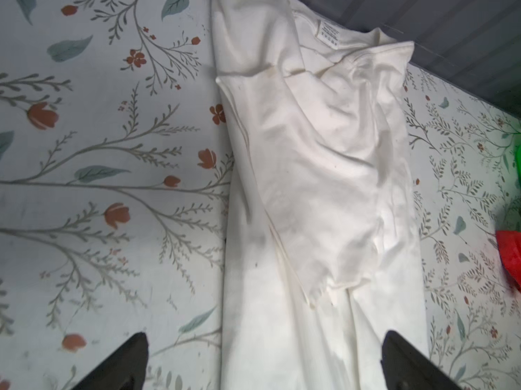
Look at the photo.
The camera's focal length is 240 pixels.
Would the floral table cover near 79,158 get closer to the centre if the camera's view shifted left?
Yes
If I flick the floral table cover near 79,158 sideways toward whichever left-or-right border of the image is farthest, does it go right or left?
Right
